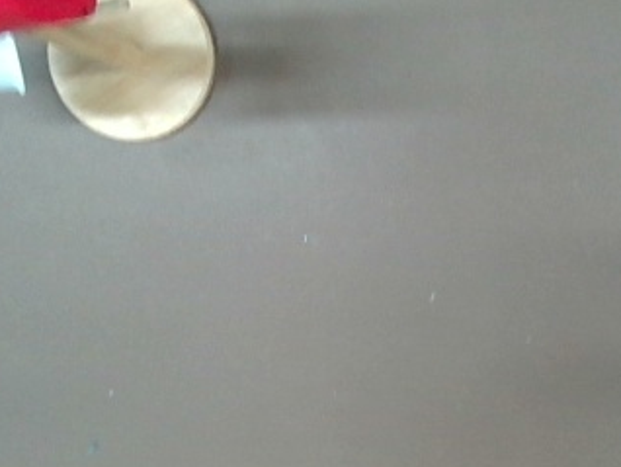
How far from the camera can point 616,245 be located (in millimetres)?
566

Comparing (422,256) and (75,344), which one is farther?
(75,344)

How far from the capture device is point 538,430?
0.59m

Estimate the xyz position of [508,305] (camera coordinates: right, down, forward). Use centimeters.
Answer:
(15.7, 5.7, 58.5)

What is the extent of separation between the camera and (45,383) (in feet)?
2.16

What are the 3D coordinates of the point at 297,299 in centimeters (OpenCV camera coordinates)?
(-0.9, 5.4, 61.5)

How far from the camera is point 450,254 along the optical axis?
59.0 centimetres

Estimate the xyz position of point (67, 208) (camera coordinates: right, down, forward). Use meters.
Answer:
(-0.189, -0.018, 0.642)

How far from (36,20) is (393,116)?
1.003ft

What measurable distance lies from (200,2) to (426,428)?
1.232ft

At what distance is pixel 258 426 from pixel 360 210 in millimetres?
198

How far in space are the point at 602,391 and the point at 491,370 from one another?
93 mm

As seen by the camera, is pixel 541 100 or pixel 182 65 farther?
pixel 182 65

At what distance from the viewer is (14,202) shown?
650mm

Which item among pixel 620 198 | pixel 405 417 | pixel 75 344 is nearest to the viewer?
pixel 620 198

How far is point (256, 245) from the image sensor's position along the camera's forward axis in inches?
24.32

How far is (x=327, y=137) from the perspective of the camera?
601mm

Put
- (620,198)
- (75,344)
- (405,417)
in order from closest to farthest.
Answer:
(620,198)
(405,417)
(75,344)

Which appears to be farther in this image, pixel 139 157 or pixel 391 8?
pixel 139 157

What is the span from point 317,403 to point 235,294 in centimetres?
11.1

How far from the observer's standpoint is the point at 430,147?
58.7 cm

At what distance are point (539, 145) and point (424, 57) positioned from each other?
0.11 metres

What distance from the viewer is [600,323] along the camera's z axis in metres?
0.57
